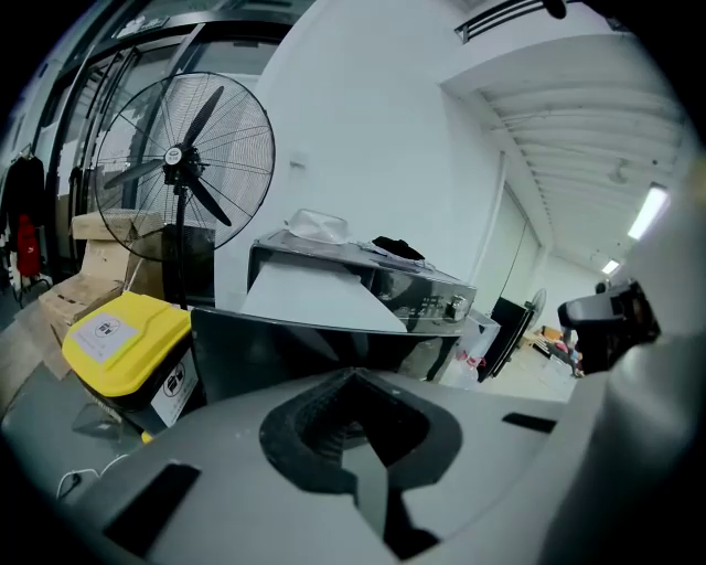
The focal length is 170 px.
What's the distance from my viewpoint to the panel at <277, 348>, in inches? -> 4.0 in from the camera.
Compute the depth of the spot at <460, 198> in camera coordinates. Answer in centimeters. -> Looks like 124.2 cm.
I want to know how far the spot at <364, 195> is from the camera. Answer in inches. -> Close to 38.8 in.
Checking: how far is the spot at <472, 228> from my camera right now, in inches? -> The camera is 55.9 in from the spot at <472, 228>.
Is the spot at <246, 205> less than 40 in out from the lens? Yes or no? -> Yes
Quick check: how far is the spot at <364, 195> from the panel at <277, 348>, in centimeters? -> roughly 107.8 cm
